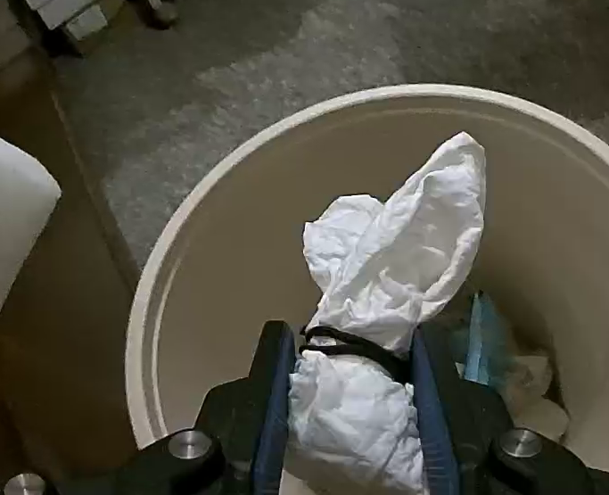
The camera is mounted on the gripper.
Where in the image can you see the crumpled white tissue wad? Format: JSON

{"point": [391, 308]}

